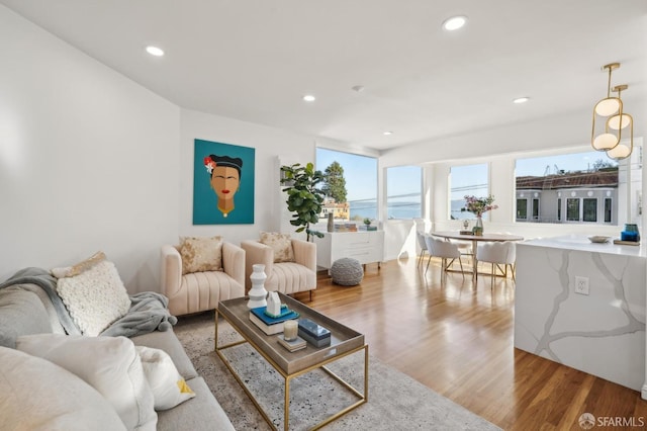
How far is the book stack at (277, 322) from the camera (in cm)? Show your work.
Opposite edges: (248, 315), (298, 318)
Real size ~ 32.8 cm
Size in pixels = sqrt((298 - 248)**2 + (318 - 315)**2) = 50 px
Focal length ~ 290 px
Distance = focal length * real size / size in pixels = 290 * 32.8 / 50 = 190.2 cm
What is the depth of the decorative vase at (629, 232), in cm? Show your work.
Opposite edges: (620, 236), (640, 236)
Real size ~ 17.0 cm
Size in pixels = 640 - 620 = 20 px
Distance = focal length * real size / size in pixels = 290 * 17.0 / 20 = 246.5 cm
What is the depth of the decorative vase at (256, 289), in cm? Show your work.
Opposite edges: (259, 263), (256, 307)
Real size ~ 34.6 cm
Size in pixels = sqrt((259 - 256)**2 + (307 - 263)**2) = 44 px
Distance = focal length * real size / size in pixels = 290 * 34.6 / 44 = 228.0 cm
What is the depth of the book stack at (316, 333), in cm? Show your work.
Opposite edges: (298, 325), (330, 343)
Real size ~ 22.6 cm
Size in pixels = sqrt((330 - 298)**2 + (343 - 325)**2) = 37 px
Distance = focal length * real size / size in pixels = 290 * 22.6 / 37 = 177.1 cm
